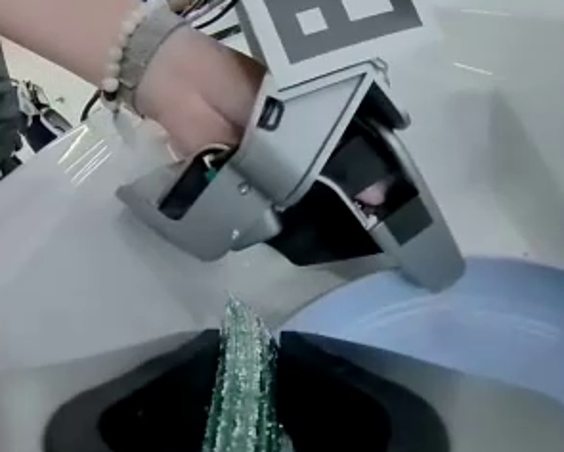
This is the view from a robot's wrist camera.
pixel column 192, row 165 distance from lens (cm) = 12.6
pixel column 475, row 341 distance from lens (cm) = 14.9
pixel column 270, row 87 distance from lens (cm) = 9.0
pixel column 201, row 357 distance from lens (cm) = 8.8
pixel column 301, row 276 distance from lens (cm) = 20.6
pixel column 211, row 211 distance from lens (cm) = 12.5
